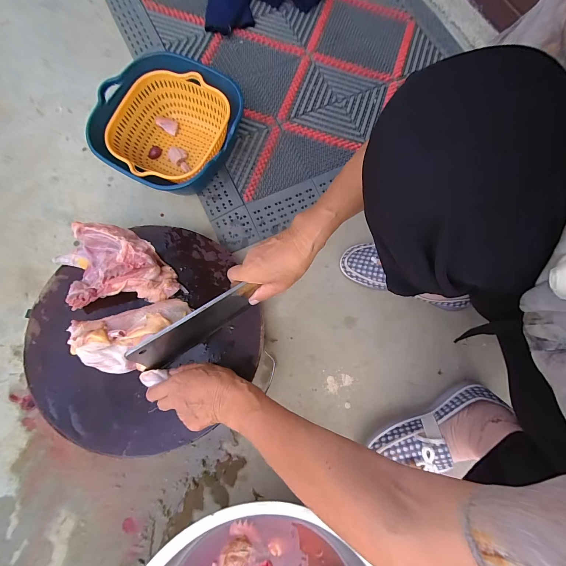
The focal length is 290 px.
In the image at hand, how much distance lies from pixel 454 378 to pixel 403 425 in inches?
5.66

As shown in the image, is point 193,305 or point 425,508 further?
point 193,305

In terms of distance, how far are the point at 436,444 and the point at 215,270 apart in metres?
0.44

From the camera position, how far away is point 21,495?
0.43 metres

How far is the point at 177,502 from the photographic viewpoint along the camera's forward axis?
1.451 feet

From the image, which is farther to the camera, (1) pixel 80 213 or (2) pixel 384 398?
(1) pixel 80 213

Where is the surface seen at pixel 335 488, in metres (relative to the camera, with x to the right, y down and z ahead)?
(0.043, 0.169, 0.237)

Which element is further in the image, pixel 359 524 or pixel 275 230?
pixel 275 230

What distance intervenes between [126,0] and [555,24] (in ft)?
3.05

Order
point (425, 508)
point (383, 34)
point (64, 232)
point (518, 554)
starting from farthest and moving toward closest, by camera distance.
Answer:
point (383, 34) > point (64, 232) > point (425, 508) > point (518, 554)

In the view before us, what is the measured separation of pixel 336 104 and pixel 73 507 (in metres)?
0.89

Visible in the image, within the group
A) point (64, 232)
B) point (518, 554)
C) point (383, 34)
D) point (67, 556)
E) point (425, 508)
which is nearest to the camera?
point (518, 554)

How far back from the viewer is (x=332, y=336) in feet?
1.73

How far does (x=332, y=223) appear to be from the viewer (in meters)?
0.35

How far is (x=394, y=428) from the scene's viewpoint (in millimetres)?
455

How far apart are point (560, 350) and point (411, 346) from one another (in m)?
0.31

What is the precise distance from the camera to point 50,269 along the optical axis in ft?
1.74

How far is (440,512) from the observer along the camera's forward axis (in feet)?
0.64

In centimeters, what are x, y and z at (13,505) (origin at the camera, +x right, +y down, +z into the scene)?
(-40.3, 33.2, 43.0)

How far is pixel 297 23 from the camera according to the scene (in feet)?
2.28

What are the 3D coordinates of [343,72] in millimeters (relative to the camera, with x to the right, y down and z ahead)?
(143, -495, 675)

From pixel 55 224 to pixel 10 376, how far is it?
0.28 meters

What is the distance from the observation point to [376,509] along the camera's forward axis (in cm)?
21.5
